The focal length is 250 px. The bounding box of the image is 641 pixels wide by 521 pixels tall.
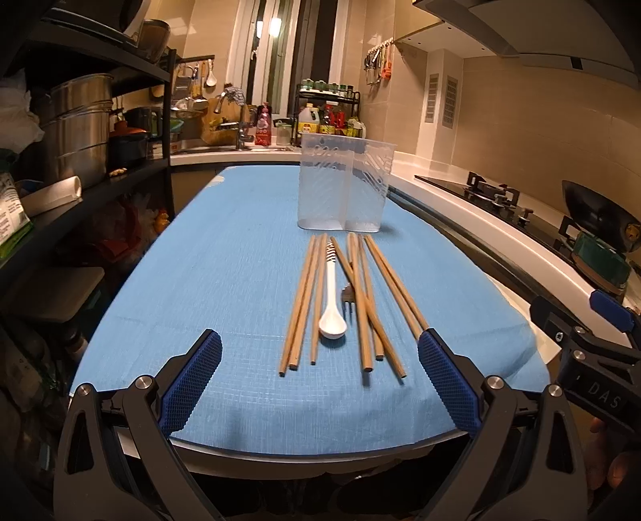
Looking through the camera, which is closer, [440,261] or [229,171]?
[440,261]

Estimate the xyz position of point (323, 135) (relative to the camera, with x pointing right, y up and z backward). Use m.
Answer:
(0.003, 0.184, -0.330)

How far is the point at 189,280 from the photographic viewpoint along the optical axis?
0.805 feet

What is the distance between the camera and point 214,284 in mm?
246

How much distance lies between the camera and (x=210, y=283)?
0.809 feet

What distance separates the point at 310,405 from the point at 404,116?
1376mm

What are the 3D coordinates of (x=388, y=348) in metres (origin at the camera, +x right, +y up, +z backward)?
(0.053, -0.069, -0.180)

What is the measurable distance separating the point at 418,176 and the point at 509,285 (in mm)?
515

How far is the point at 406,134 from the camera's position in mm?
1162

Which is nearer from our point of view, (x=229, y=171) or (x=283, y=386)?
(x=283, y=386)

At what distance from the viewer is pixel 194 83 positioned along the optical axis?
110.1 centimetres

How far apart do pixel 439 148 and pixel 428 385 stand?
1.28m

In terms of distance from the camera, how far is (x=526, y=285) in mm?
316

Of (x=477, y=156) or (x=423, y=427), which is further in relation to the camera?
(x=477, y=156)

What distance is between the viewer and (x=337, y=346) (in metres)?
0.19

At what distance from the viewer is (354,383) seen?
160 mm

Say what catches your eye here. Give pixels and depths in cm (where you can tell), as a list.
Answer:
- clear plastic holder [345, 184]
- small metal fork [347, 301]: 24.5 cm
- blue cloth [200, 281]: 24.8 cm
- dark shelf rack [167, 114]: 72.9 cm

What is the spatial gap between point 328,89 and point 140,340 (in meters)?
1.58
